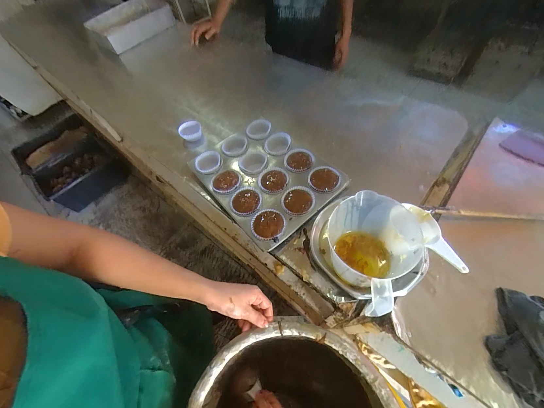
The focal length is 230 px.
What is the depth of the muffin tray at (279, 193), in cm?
55.6
